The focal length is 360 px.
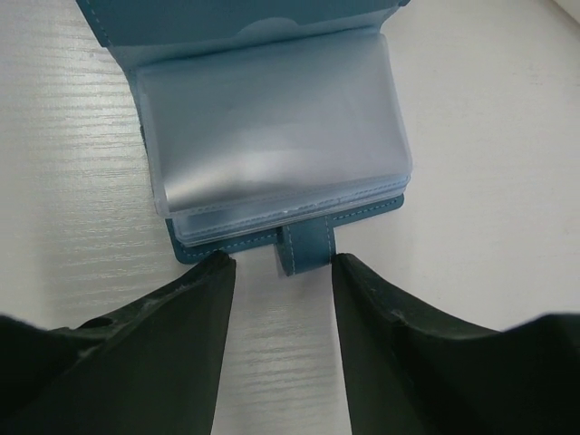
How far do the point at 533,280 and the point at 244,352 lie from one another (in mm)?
157

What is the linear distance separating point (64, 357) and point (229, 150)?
0.264ft

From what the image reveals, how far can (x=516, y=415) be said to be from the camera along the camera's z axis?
0.037 meters

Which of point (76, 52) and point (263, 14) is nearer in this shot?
point (263, 14)

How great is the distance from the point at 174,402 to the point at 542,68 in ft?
0.695

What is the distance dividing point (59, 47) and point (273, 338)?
14.5 centimetres

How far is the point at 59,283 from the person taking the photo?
0.140 meters

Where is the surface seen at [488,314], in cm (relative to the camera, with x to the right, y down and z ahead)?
(10.6, 5.3, 18.6)

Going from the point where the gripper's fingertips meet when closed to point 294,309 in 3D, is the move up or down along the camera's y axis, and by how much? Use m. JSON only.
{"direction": "down", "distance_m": 0.025}

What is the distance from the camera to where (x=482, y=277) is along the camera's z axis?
0.182 m

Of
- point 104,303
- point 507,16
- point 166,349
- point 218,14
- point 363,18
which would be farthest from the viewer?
point 507,16

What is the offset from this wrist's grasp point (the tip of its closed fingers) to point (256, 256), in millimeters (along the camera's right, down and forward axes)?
(-11, -1, 6)

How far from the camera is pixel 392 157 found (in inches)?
5.18

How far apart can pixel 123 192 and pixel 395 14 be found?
0.138m

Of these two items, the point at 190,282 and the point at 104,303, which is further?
the point at 104,303

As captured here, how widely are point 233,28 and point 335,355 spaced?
0.473ft

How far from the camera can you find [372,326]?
0.081m

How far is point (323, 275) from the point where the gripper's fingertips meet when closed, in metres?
0.025

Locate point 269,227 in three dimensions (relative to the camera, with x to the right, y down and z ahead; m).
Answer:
(-0.007, 0.005, 0.139)

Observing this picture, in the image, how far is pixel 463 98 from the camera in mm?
167

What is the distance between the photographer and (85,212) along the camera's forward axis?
0.138 metres

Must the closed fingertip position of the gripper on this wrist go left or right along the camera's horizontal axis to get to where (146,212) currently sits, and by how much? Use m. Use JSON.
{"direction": "left", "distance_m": 0.055}

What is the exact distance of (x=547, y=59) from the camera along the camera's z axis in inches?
6.85

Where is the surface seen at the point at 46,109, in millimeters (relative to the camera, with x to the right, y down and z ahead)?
(-90, -39, 131)

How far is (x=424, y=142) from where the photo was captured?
0.544 ft

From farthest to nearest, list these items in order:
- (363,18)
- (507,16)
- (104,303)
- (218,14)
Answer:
1. (507,16)
2. (104,303)
3. (363,18)
4. (218,14)
